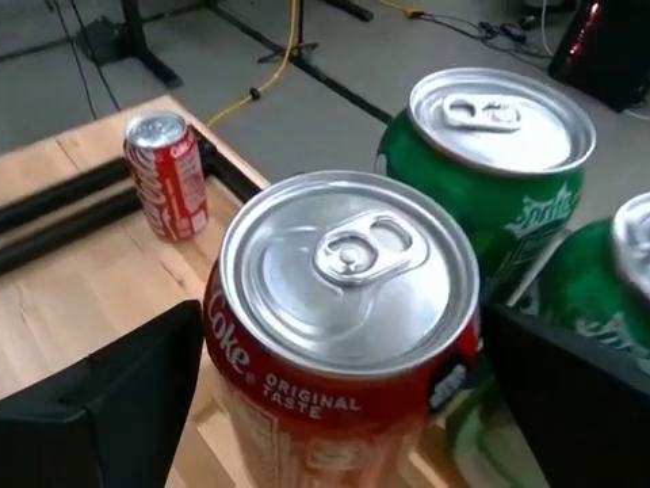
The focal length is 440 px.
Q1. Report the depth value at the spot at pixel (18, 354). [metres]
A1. The spot at pixel (18, 354) sits about 0.371 m away.

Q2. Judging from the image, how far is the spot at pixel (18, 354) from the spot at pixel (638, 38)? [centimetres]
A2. Approximately 273.2 cm.

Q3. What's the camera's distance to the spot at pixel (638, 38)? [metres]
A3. It's 2.133 m away.

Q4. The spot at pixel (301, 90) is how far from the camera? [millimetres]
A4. About 2243 mm.

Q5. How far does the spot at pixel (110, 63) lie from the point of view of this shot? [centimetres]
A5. The spot at pixel (110, 63) sits about 229.7 cm away.

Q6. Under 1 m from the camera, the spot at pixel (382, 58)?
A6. no

